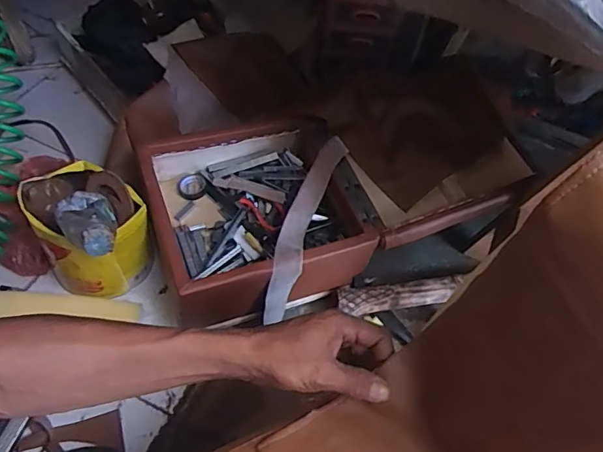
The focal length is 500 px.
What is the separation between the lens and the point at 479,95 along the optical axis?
0.791 meters

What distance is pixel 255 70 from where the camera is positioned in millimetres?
887

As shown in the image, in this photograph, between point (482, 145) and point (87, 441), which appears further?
point (482, 145)

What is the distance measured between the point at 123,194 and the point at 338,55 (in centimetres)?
51.4

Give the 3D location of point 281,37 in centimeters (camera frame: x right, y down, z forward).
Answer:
(-4.6, -43.8, 116.7)

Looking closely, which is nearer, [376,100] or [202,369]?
[202,369]

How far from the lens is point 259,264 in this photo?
0.668 metres

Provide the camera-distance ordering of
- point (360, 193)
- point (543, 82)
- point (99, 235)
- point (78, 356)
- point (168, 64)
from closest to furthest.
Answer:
1. point (78, 356)
2. point (99, 235)
3. point (360, 193)
4. point (168, 64)
5. point (543, 82)

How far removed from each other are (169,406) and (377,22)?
0.729 metres

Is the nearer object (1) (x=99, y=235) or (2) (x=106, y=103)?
(1) (x=99, y=235)

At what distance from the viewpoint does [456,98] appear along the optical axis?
804 mm

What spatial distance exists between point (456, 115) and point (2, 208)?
0.706 m

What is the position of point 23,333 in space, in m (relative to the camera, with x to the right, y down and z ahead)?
(-0.213, 0.082, 0.383)

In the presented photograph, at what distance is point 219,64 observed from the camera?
89.0 centimetres

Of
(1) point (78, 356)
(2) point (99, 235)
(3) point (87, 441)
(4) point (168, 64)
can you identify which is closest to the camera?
(1) point (78, 356)

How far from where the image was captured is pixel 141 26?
903 millimetres

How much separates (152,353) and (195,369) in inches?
1.47

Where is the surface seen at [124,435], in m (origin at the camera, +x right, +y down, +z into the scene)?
(-0.227, 0.268, 0.642)

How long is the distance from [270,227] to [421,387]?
410 millimetres

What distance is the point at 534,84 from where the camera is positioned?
103.9 centimetres

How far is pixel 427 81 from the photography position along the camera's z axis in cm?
81.1

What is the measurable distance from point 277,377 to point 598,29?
1.165 feet

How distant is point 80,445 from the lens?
0.630m
